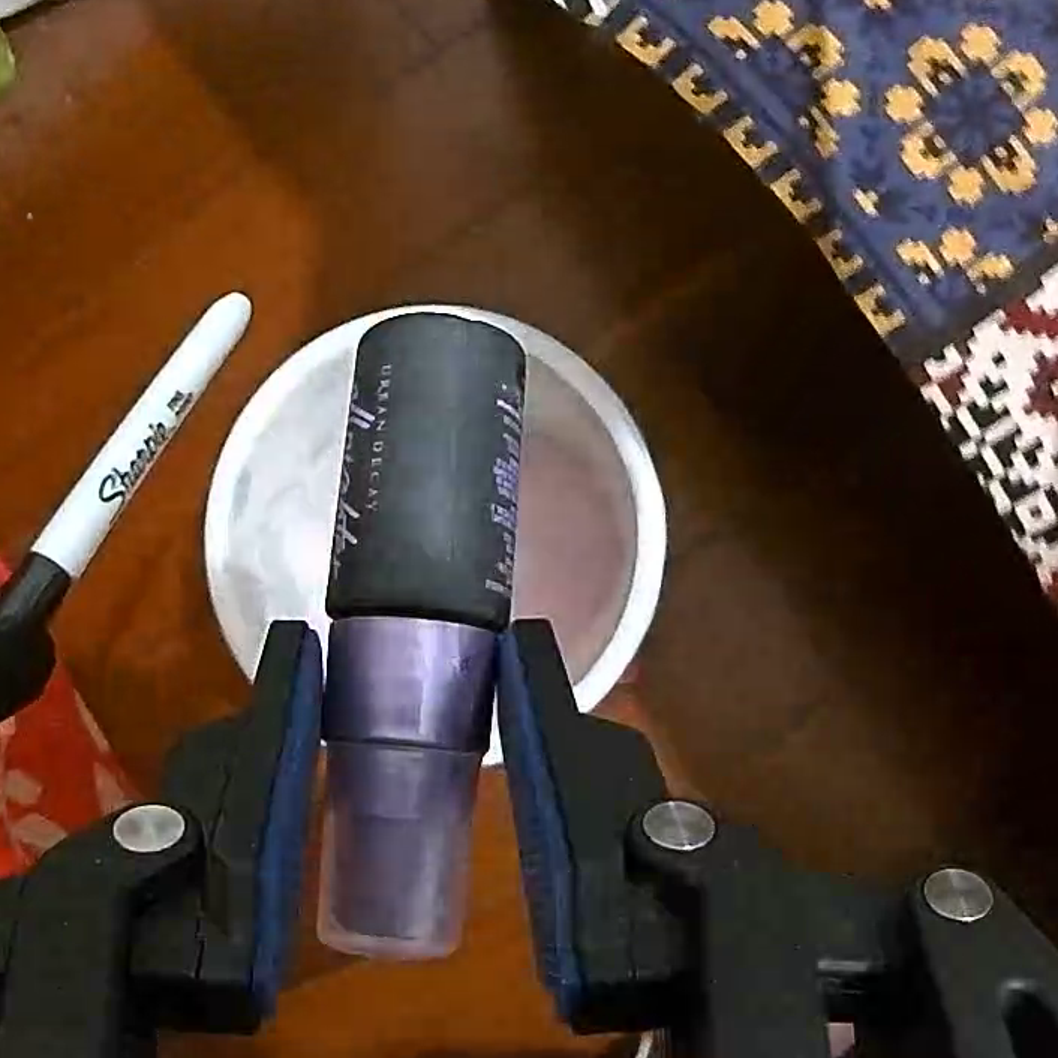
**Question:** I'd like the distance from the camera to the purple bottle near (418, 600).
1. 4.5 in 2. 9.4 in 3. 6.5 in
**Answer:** 1

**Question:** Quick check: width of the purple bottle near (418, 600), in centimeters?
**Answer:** 2.1 cm

